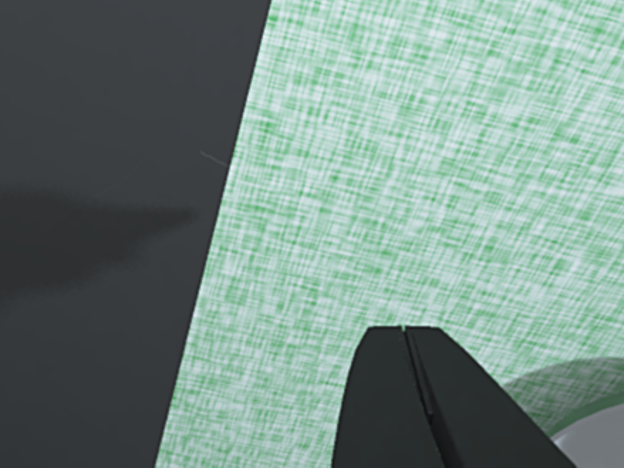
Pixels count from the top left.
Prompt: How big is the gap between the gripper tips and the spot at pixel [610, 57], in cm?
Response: 11.5 cm

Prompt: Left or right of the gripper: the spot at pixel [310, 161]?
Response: Left

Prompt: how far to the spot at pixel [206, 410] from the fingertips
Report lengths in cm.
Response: 16.4 cm

